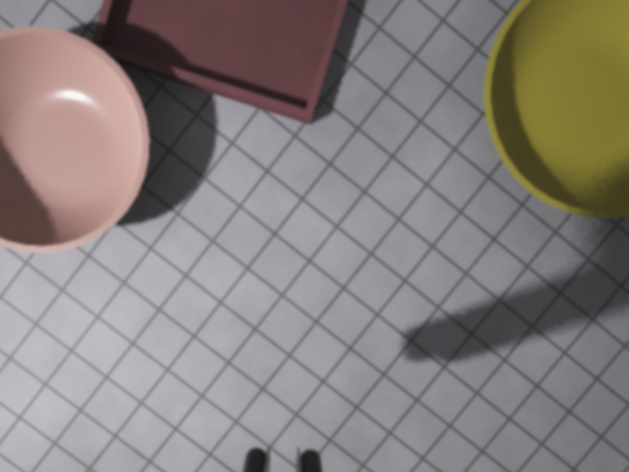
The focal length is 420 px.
Query: What depth would a depth sensor at the camera report for the tray located at (228,25)? Answer in a sentence.
Result: The range from the camera to the tray located at (228,25) is 19.9 centimetres.
Query: How far back from the lens is the point at (137,430)? Answer in a sentence.
Result: In camera coordinates, the point at (137,430) has a depth of 20.9 centimetres.
Query: distance camera the bowl located at (36,138)
Answer in a sentence.
Result: Seen from the camera, the bowl located at (36,138) lies at a depth of 19.5 centimetres.
Query: Estimate the true distance between the tray located at (228,25) and the point at (43,43). Answer in a sentence.
Result: From the tray located at (228,25) to the point at (43,43) it is 8.1 centimetres.
